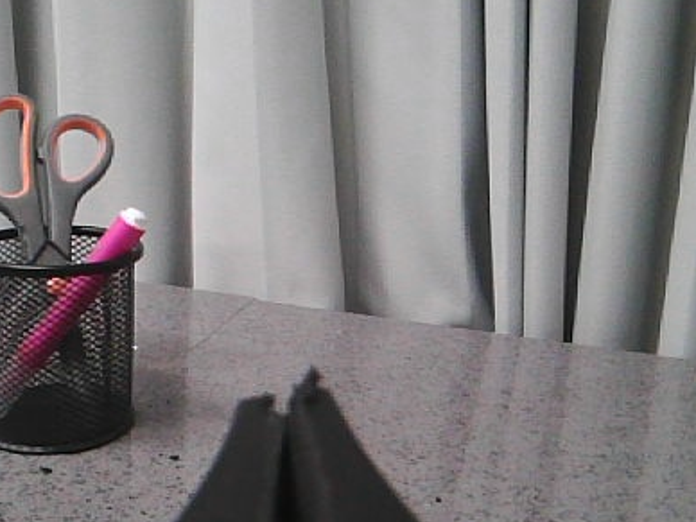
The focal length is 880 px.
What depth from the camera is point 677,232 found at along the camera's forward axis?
64.3 cm

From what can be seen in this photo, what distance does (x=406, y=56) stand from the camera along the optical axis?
0.676 m

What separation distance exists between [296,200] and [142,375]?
20.7 cm

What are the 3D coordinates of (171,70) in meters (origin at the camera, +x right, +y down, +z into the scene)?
(-0.146, -0.158, 0.715)

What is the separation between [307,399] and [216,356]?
0.478 m

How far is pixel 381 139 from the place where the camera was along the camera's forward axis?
699 millimetres

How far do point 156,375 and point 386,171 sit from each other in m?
0.262

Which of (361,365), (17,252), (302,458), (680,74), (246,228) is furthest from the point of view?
(246,228)

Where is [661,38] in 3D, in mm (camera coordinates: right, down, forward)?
(219, -156, 630)

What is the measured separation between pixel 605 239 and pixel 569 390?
146 millimetres

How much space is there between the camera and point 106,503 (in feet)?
1.295

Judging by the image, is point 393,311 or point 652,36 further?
point 393,311

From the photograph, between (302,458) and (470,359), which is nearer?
(302,458)

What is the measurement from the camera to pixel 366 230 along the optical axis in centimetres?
71.9

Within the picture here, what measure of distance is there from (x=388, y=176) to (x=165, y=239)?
19.7 cm

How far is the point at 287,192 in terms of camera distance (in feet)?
2.247

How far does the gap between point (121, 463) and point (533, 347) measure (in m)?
0.324

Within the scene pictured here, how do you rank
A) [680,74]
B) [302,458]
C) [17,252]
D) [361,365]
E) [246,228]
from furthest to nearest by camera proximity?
[246,228], [680,74], [361,365], [17,252], [302,458]

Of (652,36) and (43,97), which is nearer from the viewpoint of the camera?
(652,36)

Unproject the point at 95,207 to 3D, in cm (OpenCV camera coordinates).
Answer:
(-21.3, -4.5, 72.8)

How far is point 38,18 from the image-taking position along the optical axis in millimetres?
724

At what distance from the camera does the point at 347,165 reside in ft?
2.323

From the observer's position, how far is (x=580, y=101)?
0.656 meters
